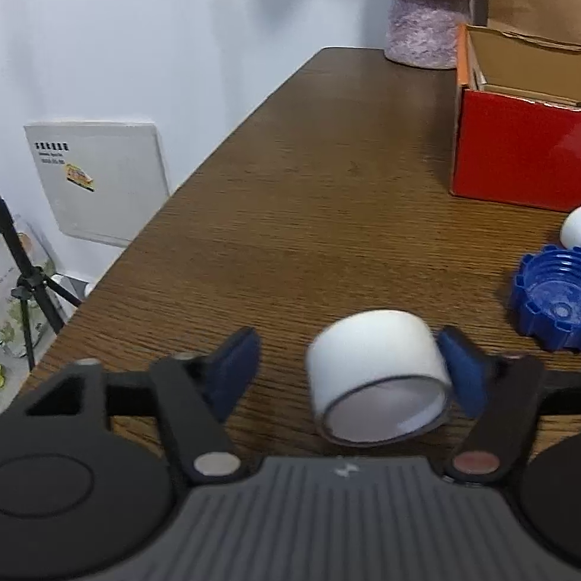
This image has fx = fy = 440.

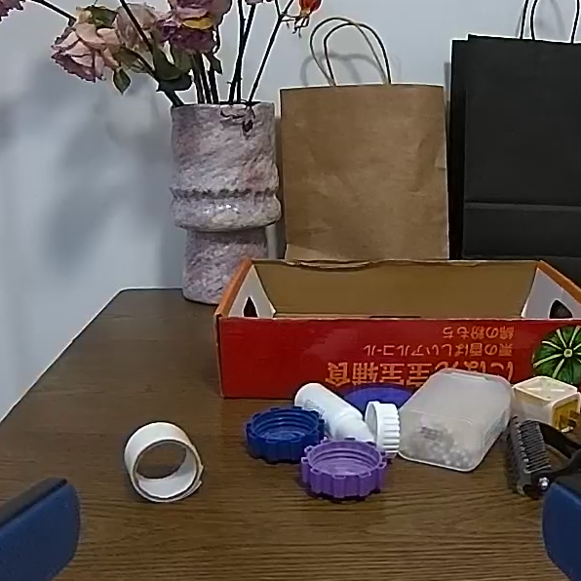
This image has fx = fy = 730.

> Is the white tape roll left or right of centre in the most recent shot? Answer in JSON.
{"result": "left"}
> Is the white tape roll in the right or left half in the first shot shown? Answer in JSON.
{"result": "right"}
